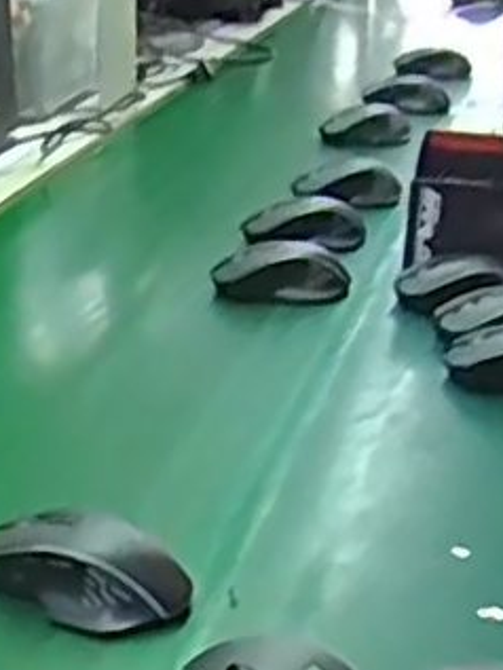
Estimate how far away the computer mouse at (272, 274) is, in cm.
113.2
